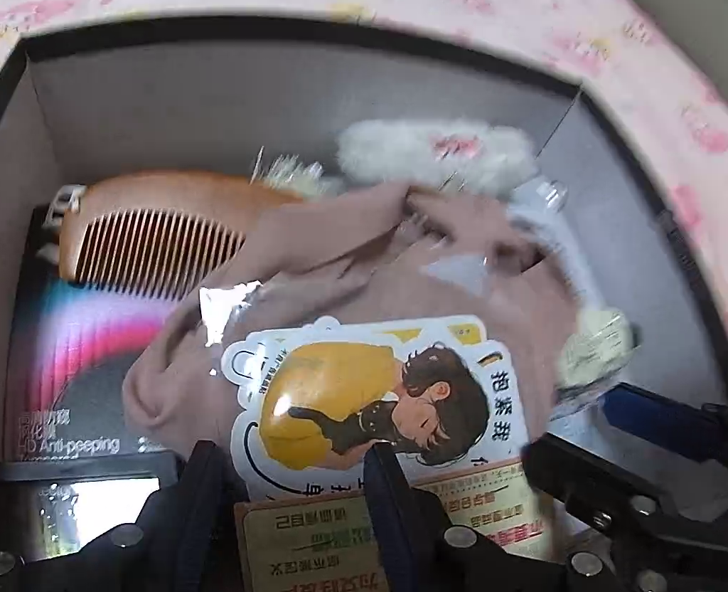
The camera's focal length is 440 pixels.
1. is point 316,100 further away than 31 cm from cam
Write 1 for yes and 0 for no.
0
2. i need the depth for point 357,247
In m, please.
~0.147 m
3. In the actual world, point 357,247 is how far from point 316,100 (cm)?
~9.4 cm
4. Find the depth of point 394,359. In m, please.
~0.134 m
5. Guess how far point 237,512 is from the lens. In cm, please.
~11.0 cm
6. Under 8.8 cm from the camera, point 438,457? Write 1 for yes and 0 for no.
0
